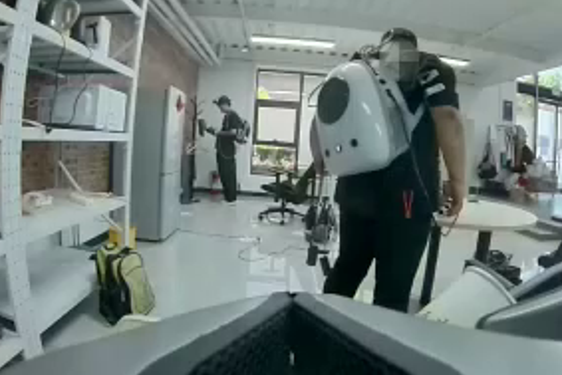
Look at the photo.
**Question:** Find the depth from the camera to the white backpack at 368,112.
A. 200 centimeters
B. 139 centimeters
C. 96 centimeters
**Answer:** C.

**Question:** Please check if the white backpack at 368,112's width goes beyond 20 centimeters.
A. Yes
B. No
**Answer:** A.

